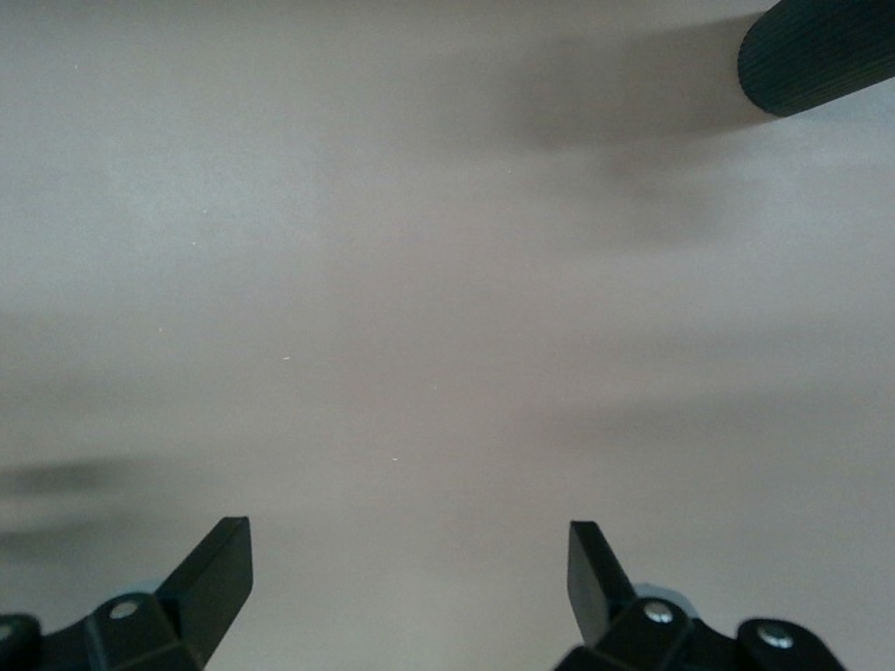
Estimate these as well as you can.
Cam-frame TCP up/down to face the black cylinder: up
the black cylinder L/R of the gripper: right
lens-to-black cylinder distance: 39.3cm
